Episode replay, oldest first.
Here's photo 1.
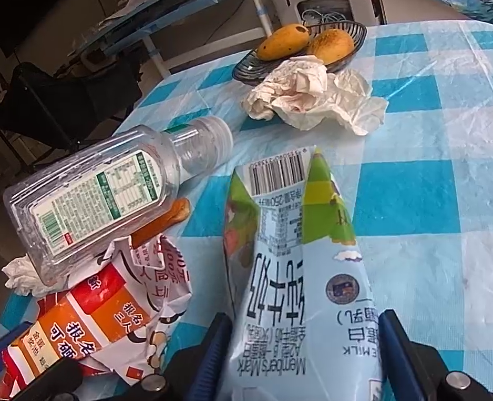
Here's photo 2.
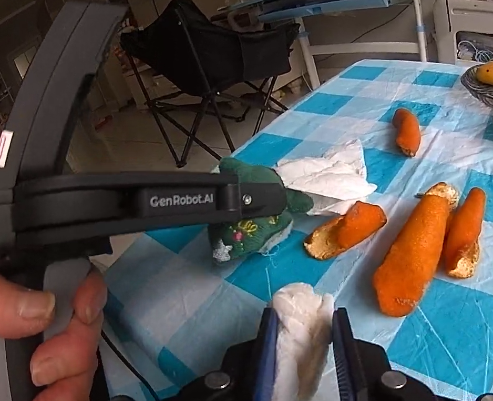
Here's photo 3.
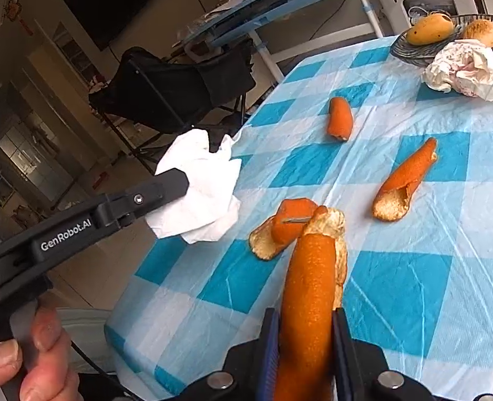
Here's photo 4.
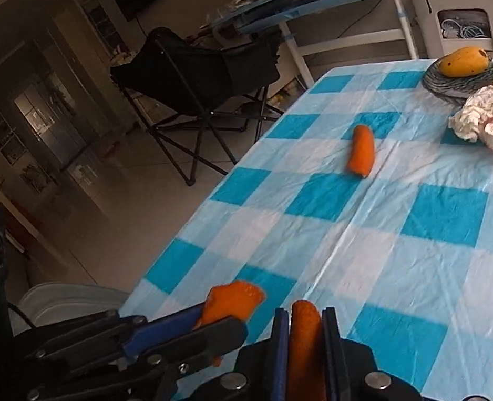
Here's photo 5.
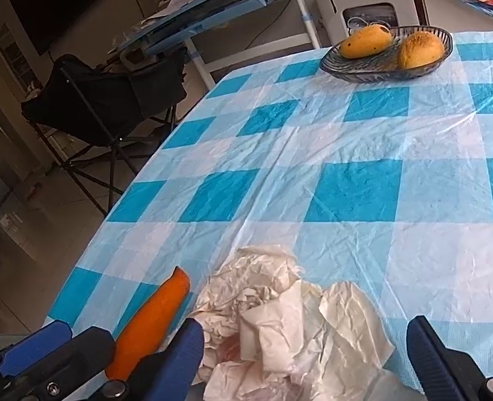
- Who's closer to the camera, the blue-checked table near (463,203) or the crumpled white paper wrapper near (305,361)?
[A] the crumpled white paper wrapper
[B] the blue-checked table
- [A]
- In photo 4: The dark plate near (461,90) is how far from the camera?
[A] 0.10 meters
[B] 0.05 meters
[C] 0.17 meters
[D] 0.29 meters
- [D]
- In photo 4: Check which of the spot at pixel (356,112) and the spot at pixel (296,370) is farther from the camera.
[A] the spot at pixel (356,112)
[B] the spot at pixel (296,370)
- [A]
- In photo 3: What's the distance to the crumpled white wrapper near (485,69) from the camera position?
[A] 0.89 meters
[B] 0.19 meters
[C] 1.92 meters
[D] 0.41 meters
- [B]
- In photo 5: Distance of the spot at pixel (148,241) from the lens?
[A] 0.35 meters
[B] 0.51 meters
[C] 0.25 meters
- [C]
